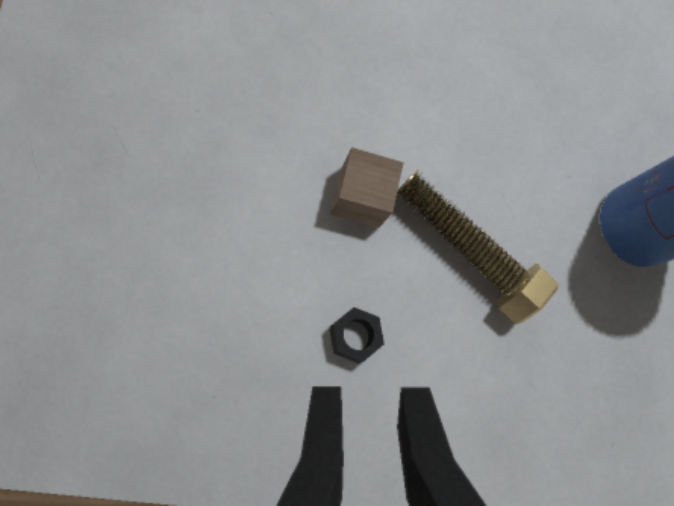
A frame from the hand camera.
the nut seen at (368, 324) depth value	33.8 centimetres
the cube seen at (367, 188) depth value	33.6 centimetres
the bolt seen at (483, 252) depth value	34.6 centimetres
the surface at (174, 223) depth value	34.3 centimetres
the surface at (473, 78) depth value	39.8 centimetres
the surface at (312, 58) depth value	38.1 centimetres
